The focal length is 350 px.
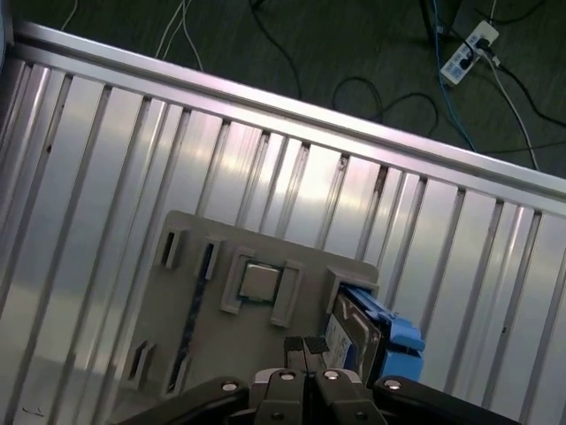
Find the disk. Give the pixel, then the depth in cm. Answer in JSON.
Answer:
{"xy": [355, 330], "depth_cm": 21.9}

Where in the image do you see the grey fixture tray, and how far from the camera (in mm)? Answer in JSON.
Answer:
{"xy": [199, 257], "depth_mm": 305}

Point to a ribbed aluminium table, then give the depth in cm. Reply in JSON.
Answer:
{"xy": [98, 150], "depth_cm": 33.8}

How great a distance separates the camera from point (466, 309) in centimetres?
34.3

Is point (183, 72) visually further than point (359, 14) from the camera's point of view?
No

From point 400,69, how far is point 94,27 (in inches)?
41.85

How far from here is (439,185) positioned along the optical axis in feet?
1.13

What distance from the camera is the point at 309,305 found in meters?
0.33

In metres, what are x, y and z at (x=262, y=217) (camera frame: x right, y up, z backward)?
(-0.018, -0.001, -0.341)

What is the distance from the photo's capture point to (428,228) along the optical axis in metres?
0.34

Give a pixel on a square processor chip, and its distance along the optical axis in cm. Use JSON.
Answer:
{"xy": [258, 282], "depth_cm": 32.0}

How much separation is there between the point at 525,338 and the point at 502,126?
1.10 metres

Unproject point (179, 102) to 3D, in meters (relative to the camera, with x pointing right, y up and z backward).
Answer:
(-0.098, 0.111, -0.339)

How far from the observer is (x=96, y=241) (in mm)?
337

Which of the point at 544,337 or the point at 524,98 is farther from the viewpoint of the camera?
the point at 524,98

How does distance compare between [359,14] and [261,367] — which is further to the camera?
[359,14]

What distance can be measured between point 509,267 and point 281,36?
1.10m

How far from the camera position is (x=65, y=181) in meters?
0.34

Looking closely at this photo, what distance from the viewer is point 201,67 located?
1.19m

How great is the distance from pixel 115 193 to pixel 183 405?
0.936ft

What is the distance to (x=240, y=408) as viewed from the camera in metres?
0.10
